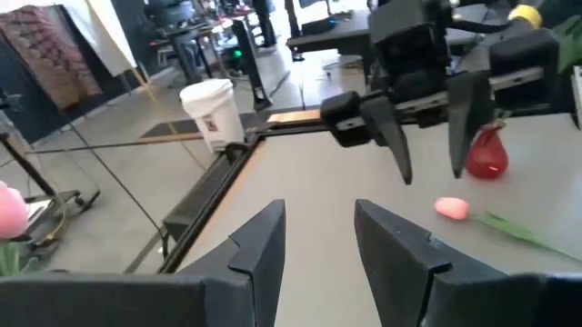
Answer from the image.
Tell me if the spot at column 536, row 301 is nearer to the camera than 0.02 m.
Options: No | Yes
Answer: No
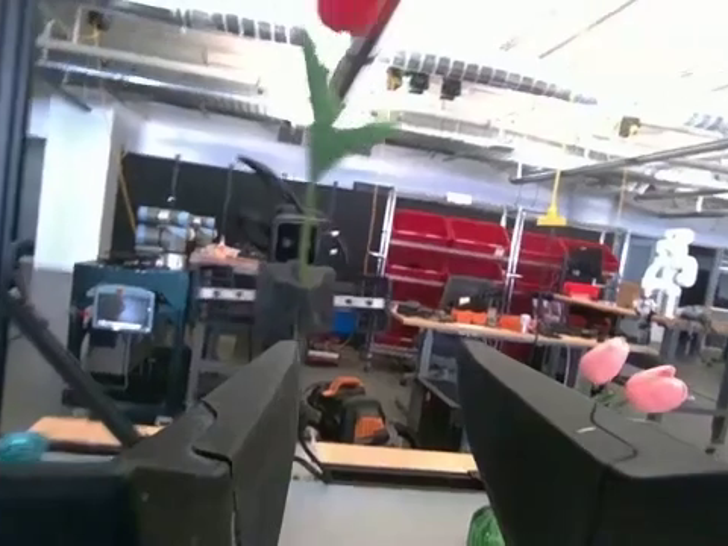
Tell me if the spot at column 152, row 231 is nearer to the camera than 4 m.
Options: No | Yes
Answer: Yes
